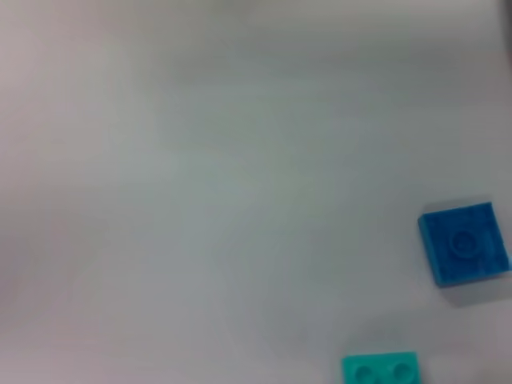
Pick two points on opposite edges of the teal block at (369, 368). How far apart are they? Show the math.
Real span ≈ 3.2 cm
Endpoints: (342, 368), (419, 368)
Span in the image = 419 - 342 = 77 px
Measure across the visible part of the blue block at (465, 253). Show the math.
Real span ≈ 3.5 cm
Endpoints: (454, 208), (473, 282)
Span in the image = √((473 - 454)² + (282 - 208)²) = 76 px
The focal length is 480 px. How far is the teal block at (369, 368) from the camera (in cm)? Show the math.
Depth = focal length · real span / span in the image = 480 · 3.2 / 77 = 19.9 cm
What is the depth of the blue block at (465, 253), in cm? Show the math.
Depth = focal length · real span / span in the image = 480 · 3.5 / 76 = 22.1 cm
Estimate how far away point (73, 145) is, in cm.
25.7
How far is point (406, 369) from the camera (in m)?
0.207
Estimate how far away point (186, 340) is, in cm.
22.1
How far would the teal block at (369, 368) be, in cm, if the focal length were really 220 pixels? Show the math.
Depth = focal length · real span / span in the image = 220 · 3.2 / 77 = 9.1 cm
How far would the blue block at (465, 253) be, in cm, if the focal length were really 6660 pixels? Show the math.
Depth = focal length · real span / span in the image = 6660 · 3.5 / 76 = 306.7 cm
